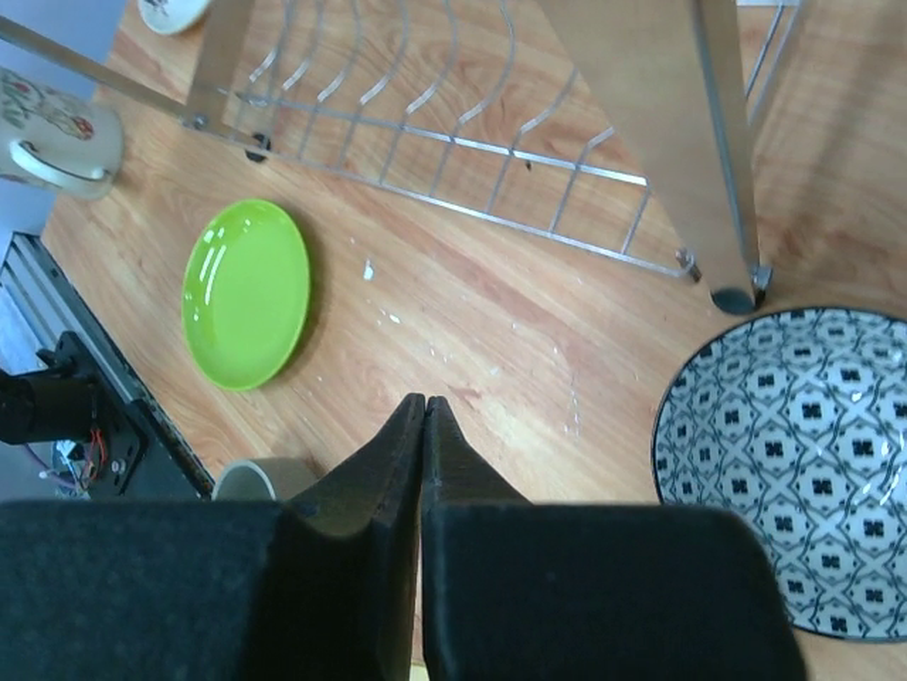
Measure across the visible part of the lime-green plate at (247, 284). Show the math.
Real span ≈ 14.9 cm
Edges: (245, 200), (245, 389)
Span in the image = 389 - 200 = 189 px
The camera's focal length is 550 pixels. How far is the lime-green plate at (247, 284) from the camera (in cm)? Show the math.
Distance from the camera = focal length · real span / span in the image = 550 · 14.9 / 189 = 43.4 cm
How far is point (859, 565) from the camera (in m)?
0.211
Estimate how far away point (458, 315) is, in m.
0.347
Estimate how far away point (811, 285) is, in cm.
24.9
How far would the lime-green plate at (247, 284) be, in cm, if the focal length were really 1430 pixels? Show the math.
Distance from the camera = focal length · real span / span in the image = 1430 · 14.9 / 189 = 112.7 cm
